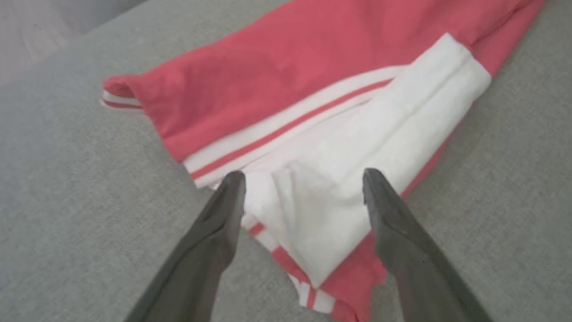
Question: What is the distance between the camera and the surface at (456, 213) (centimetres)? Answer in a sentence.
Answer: I'd say 14.4 cm.

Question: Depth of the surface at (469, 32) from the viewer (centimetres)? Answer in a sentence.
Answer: The depth is 16.4 cm.

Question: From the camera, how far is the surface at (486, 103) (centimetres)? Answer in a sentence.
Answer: Its depth is about 16.7 cm.

